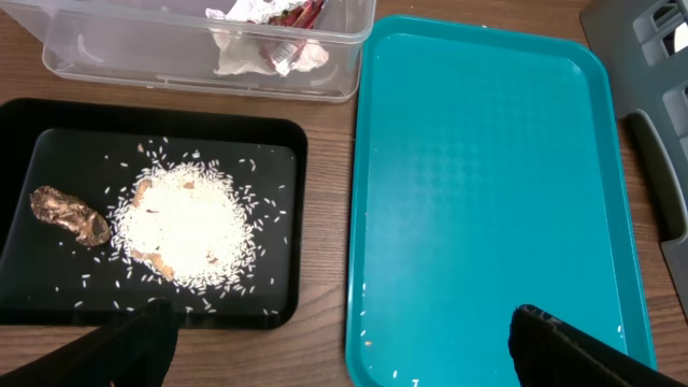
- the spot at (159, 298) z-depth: 30.5 cm.
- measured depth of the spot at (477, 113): 40.0 cm.
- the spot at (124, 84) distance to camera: 35.2 cm.
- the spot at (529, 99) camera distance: 41.5 cm.
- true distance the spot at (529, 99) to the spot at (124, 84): 44.9 cm.
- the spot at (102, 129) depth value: 33.5 cm.
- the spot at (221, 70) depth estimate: 34.2 cm.
